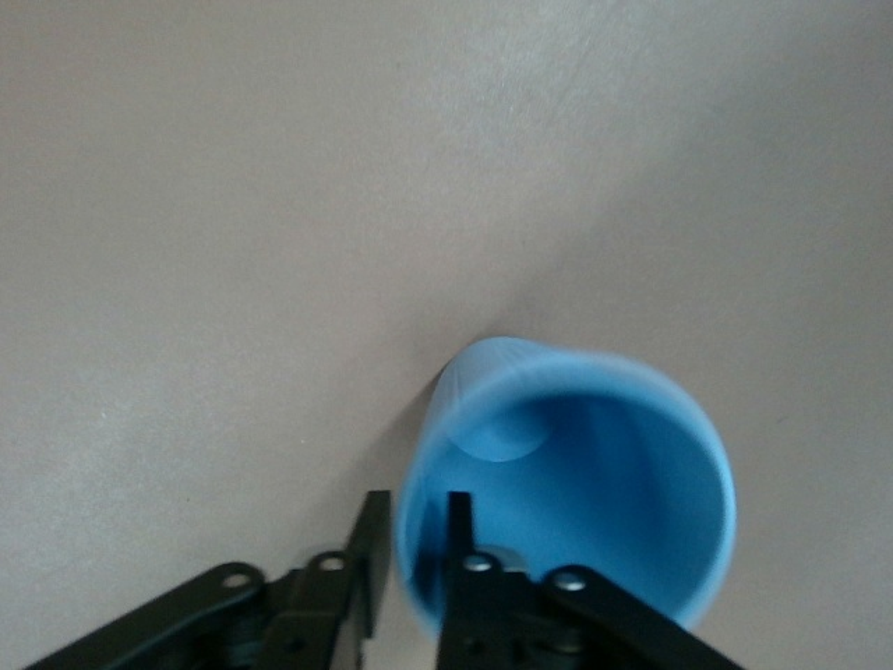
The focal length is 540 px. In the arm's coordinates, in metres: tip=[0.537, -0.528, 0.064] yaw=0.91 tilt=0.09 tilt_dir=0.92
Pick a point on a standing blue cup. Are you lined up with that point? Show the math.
Standing blue cup: at (585, 487)
Spot straight below the gripper: (416, 545)
Offset right in the picture: about 0.063 m
Offset up in the picture: about 0.004 m
Picture right, in the arm's axes = (cos(yaw), sin(yaw)) = (cos(0.91), sin(0.91)) = (0.614, 0.790)
Picture up, in the arm's axes = (-sin(yaw), cos(yaw)) = (-0.790, 0.614)
Move = offset right * picture right + offset up * picture up = 0.063 * (0.614, 0.790) + 0.004 * (-0.790, 0.614) = (0.036, 0.052) m
Target = tip + move = (0.537, -0.528) + (0.036, 0.052) = (0.573, -0.476) m
Distance to move = sqrt(0.036^2 + 0.052^2) = 0.063 m
Lined up (within 0.02 m)? 0.063 >= 0.02, so no
